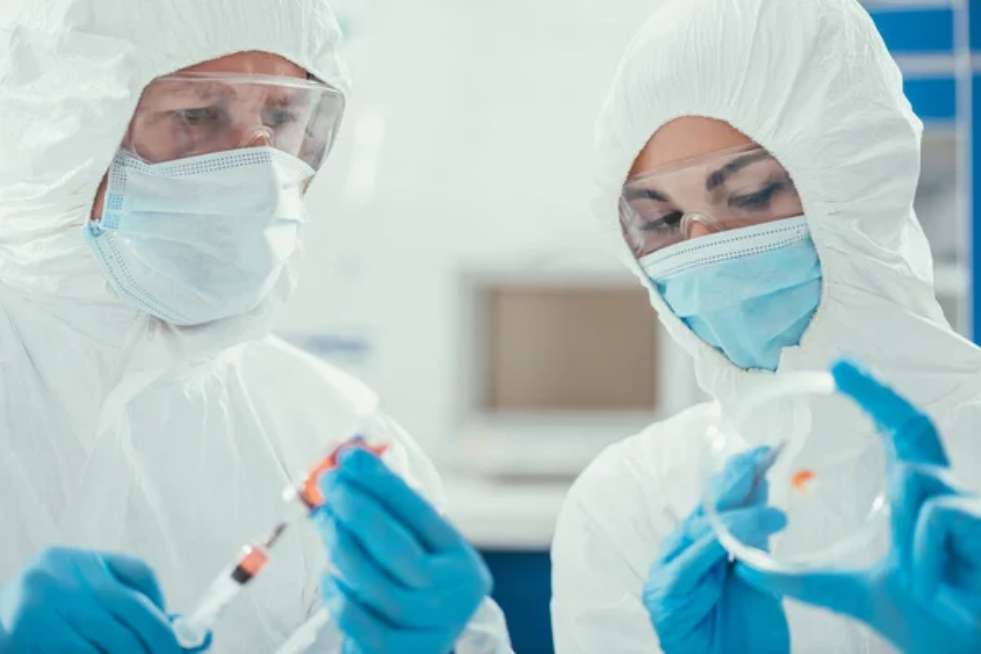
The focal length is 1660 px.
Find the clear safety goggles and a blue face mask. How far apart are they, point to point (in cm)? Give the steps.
Clear safety goggles: pixel (234, 116), depth ≈ 107.8 cm
Blue face mask: pixel (743, 288), depth ≈ 107.6 cm
Difference across the image ≈ 34.8 cm
Depth difference = 107.8 - 107.6 = 0.2 cm
Straight-line distance = sqrt(difference across the image^2 + depth difference^2) = sqrt(34.8^2 + 0.2^2) = 34.8 cm
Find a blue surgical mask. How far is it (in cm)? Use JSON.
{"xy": [200, 231], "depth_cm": 107.1}
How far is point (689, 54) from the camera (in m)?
1.092
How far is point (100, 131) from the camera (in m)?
1.038
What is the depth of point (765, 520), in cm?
92.4
